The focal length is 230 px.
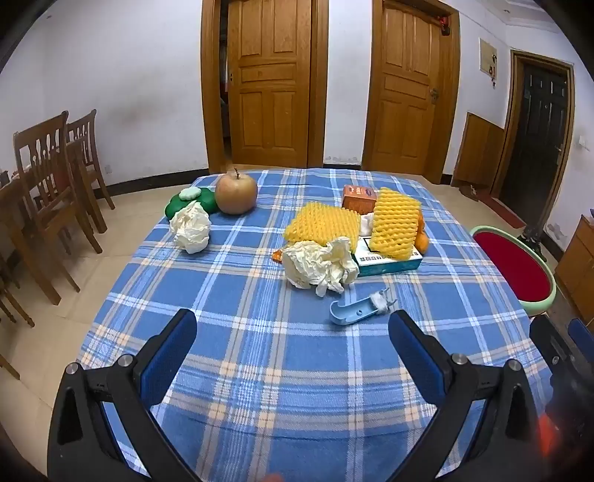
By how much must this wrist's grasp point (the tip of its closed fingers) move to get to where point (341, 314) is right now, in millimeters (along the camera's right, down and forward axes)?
(43, 29, 69)

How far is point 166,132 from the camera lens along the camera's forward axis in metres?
1.534

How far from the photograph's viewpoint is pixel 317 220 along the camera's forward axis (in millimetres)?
279

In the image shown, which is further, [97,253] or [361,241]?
[97,253]

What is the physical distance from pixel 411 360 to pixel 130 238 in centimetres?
160.9

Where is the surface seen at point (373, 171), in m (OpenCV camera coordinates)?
(0.815, -0.760, 2.164)

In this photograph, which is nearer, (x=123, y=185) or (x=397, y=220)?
(x=397, y=220)

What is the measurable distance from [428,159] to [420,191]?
2.149m

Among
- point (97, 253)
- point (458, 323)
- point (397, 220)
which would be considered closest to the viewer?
point (458, 323)

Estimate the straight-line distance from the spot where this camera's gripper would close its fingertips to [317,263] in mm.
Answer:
87

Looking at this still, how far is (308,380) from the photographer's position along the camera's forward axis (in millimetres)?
157

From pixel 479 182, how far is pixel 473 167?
25.9 cm

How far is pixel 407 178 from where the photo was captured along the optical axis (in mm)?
2087

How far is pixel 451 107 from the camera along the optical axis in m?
1.520

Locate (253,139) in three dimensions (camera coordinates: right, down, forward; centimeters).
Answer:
(-39.6, -102.3, 202.6)

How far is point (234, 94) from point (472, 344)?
2346mm

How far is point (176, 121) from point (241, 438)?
2.025 metres

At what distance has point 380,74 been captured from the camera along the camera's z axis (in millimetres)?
1536

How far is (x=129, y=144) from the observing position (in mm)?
1523

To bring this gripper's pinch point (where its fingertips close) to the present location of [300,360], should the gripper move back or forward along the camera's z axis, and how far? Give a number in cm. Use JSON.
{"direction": "forward", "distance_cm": 4.0}

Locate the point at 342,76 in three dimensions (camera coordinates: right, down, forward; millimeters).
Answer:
(378, -1327, 1407)

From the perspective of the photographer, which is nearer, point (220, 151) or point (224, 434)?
point (224, 434)

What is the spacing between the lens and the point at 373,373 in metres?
0.159

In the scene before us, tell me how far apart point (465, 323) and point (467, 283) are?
70 mm

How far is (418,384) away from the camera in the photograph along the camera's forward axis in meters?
0.068

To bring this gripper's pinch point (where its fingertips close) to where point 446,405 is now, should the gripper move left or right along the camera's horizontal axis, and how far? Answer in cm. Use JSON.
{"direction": "right", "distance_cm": 4.5}

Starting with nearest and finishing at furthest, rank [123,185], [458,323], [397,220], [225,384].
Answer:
[225,384], [458,323], [397,220], [123,185]
